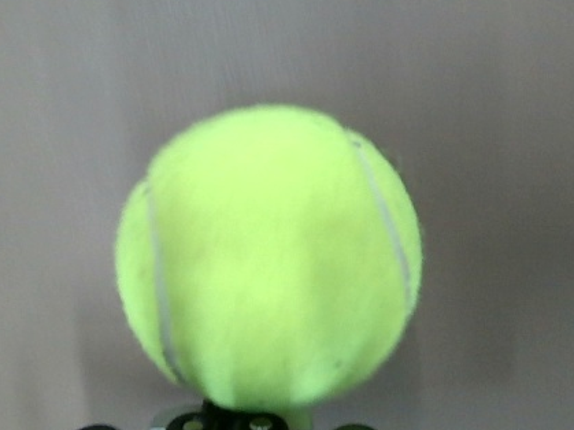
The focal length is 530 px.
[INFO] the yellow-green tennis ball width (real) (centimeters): 8
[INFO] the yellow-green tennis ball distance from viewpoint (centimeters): 13
